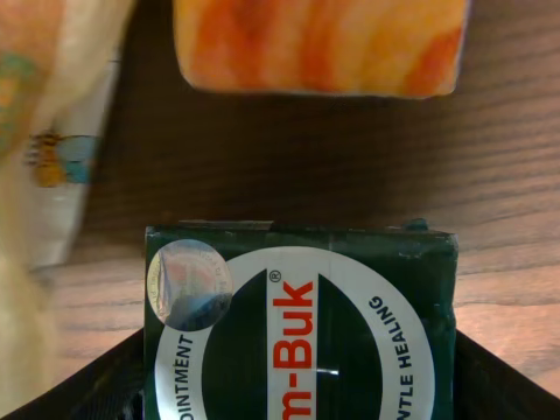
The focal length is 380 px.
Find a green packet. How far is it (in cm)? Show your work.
Pixel: (302, 331)
Edge pixels: (145, 320), (454, 320)
Size in the image = 454 - 145 = 309 px
Real size ≈ 5.6 cm
Distance from the camera = focal length · real size / size in the image = 380 · 5.6 / 309 = 6.9 cm
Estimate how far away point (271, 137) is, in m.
0.101
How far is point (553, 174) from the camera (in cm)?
10.5
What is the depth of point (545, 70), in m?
0.096
